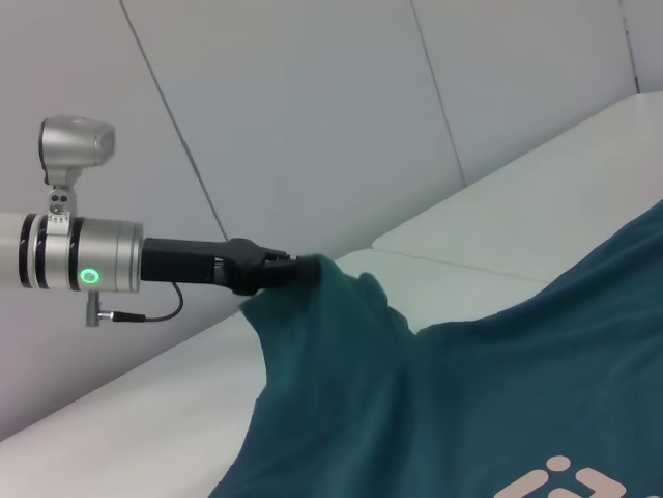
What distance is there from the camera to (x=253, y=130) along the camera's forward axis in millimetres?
842

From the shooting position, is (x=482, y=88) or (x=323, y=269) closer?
(x=323, y=269)

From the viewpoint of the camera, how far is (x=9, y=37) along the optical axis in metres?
0.695

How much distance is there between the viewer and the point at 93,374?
2.629 ft

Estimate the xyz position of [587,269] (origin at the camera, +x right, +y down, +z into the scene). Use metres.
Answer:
(0.219, 0.015, 0.554)

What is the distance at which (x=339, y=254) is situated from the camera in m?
0.933

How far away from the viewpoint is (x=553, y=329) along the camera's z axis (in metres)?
0.499

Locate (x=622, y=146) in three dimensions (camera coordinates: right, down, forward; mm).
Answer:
(394, -146, 879)

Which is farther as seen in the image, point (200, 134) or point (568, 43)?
point (568, 43)

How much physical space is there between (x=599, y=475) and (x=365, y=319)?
0.226 m

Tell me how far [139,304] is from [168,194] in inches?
5.80

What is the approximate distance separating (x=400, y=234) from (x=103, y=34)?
452 millimetres

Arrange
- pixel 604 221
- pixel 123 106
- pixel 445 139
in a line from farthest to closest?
pixel 445 139 > pixel 123 106 > pixel 604 221

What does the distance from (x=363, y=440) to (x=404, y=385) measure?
0.062 metres

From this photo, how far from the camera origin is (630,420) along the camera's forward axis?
0.385 metres

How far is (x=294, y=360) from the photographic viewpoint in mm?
520

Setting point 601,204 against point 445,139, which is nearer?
point 601,204

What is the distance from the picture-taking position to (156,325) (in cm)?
83.3

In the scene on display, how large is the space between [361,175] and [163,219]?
0.294m

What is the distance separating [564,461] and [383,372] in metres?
0.160

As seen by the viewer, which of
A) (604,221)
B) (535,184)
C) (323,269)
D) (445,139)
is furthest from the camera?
(445,139)

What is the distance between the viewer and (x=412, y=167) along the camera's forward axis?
0.966m

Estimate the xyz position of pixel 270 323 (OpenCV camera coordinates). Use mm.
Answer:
(-60, 64, 562)
